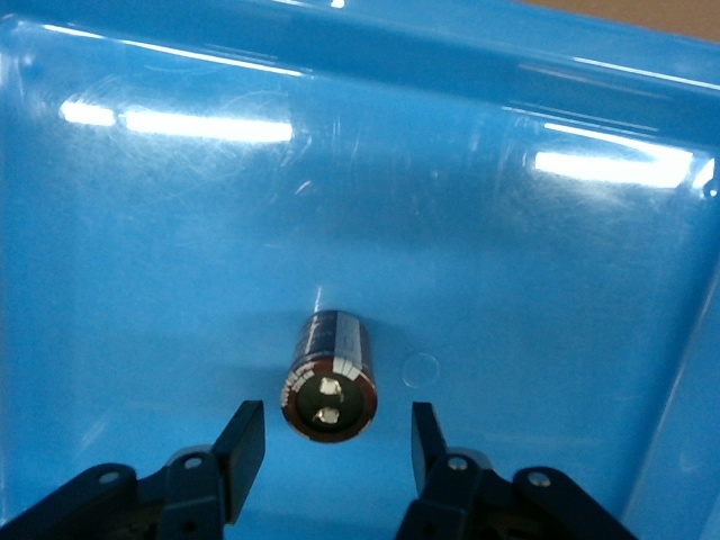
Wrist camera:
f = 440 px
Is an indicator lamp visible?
No.
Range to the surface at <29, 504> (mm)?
194
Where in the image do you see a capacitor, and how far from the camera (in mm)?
<330, 376>, 131 millimeters
